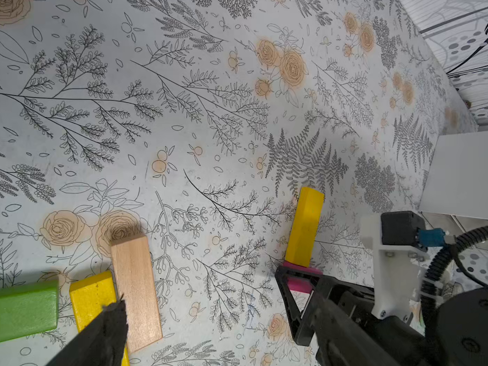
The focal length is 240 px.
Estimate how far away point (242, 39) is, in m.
0.256
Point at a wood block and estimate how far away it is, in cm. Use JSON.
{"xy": [129, 250], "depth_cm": 19.5}
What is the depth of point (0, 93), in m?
0.163
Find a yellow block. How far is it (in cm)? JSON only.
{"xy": [310, 203], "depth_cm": 29.6}
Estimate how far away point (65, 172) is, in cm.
18.3
